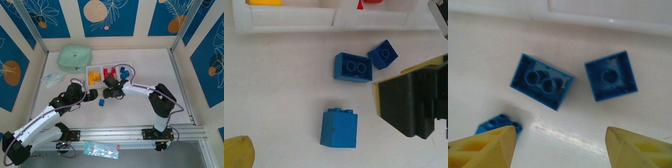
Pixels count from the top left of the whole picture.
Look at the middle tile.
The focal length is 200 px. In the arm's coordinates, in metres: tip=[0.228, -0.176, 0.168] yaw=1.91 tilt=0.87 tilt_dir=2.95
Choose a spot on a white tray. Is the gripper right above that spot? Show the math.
White tray: pixel (294, 20)
Spot straight below the gripper: (281, 135)
Error right in the picture: about -0.006 m, after correcting for the viewing angle (in raw pixels, the point is right of the landing spot)
Error up in the picture: about 0.120 m
Picture right, in the arm's axes = (cos(yaw), sin(yaw)) = (cos(1.91), sin(1.91)) = (-0.333, 0.943)
Picture up, in the arm's axes = (-sin(yaw), cos(yaw)) = (-0.943, -0.333)
Move = error right * picture right + error up * picture up = -0.006 * (-0.333, 0.943) + 0.120 * (-0.943, -0.333) = (-0.111, -0.046) m
New position = tip + move = (0.228, -0.176) + (-0.111, -0.046) = (0.117, -0.222) m
Distance to move = sqrt((-0.111)^2 + (-0.046)^2) = 0.120 m
Lined up (within 0.02 m)? 0.120 >= 0.02, so no
